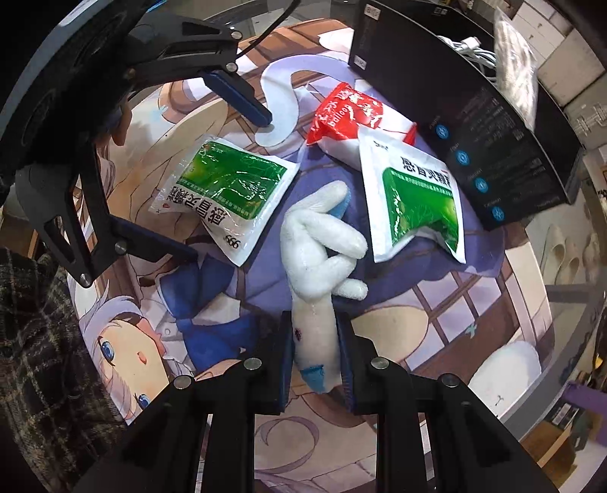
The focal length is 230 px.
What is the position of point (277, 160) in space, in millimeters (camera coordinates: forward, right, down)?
(156, -27, -74)

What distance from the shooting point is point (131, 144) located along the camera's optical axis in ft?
0.53

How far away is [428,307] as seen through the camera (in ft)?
0.47

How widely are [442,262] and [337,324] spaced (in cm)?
9.3

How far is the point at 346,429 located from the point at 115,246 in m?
0.19

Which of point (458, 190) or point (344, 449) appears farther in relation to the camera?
point (458, 190)

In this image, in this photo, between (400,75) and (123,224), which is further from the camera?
(400,75)

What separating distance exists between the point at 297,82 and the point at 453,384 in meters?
0.24

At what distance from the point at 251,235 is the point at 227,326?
0.06 metres

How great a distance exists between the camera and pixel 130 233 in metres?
0.10

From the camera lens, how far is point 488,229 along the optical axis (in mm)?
147

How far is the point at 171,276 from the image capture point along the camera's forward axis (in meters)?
0.15

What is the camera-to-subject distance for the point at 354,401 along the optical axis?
2.65 inches

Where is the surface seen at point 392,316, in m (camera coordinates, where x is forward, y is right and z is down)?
(0.144, 0.051, 0.035)

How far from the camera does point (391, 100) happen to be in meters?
0.17

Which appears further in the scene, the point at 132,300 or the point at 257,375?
the point at 132,300

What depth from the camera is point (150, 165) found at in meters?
0.16

